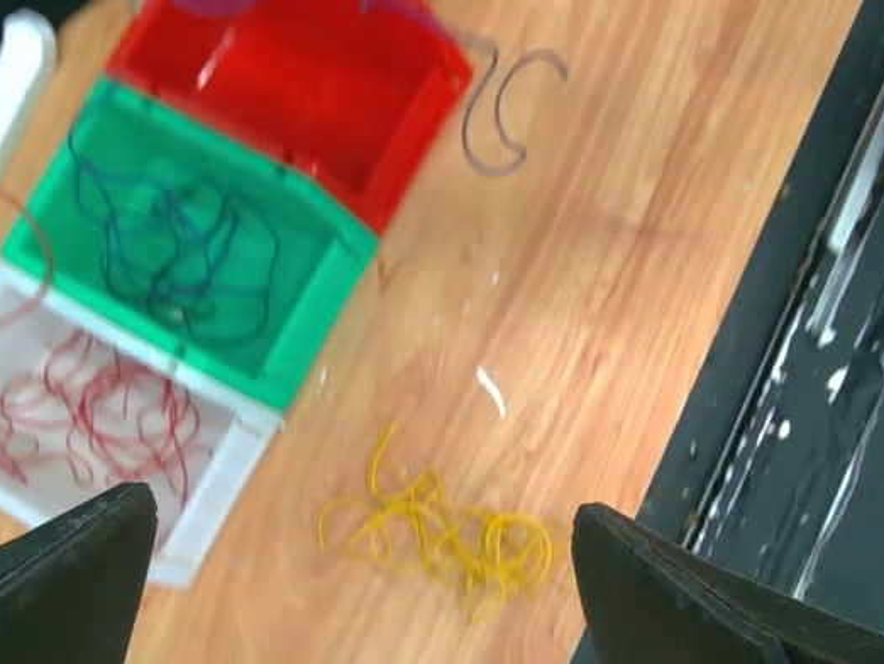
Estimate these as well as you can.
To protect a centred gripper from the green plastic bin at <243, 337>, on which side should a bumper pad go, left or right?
left
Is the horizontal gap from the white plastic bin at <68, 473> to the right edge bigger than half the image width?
yes
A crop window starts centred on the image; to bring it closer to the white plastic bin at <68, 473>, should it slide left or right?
left
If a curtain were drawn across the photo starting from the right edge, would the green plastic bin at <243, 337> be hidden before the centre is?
no
